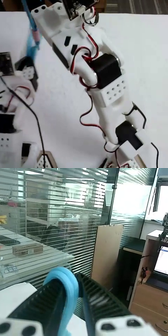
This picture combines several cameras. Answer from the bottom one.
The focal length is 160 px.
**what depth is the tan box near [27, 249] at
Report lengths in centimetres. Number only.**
81.8

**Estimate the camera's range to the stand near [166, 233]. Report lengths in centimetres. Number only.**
120.3

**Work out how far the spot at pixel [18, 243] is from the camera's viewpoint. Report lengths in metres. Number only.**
0.768

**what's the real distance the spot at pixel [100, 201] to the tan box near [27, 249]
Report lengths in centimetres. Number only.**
70.0

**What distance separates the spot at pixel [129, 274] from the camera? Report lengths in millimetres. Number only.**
2031

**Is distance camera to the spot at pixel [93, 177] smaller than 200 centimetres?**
Yes.

